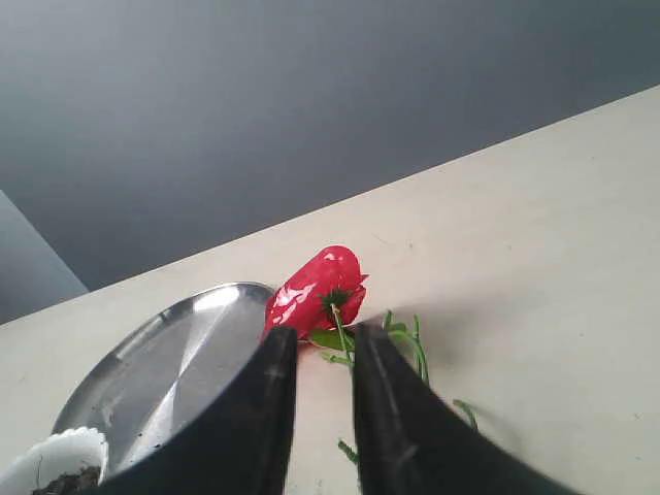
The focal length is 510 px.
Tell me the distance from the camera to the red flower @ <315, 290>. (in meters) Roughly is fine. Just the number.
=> 0.39
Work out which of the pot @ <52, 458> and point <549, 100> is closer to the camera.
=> pot @ <52, 458>
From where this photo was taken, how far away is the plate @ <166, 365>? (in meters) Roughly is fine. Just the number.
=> 0.54
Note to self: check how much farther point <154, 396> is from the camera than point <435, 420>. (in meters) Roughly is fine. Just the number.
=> 0.43
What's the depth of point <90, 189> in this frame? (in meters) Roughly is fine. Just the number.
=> 1.06
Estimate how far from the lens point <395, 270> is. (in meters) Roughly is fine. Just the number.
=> 0.51
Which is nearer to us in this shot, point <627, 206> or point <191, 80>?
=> point <627, 206>
